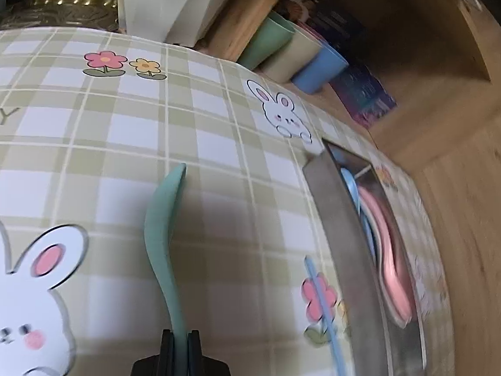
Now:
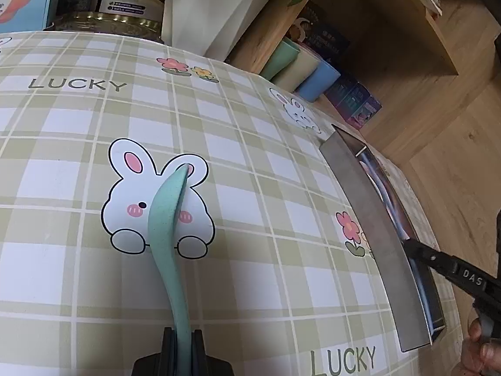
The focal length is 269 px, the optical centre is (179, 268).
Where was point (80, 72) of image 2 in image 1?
out of view
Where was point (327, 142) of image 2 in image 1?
[316, 161]
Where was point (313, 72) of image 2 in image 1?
[313, 59]
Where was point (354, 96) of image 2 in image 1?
[365, 89]
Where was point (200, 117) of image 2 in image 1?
[106, 147]
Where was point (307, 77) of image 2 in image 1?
[305, 64]
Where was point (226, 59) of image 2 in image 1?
[198, 42]
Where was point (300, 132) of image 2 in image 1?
[277, 145]
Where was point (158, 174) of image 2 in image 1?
[11, 269]
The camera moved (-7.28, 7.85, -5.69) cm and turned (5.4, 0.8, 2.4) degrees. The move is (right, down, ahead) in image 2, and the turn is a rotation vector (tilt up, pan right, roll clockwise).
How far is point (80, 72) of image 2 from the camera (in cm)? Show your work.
In image 1: out of view, so can't triangulate
Depth by eye ≈ 20.1 cm
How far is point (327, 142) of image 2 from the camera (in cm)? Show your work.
In image 1: (316, 161)
Lens distortion: too large to triangulate
Depth by eye ≈ 27.7 cm
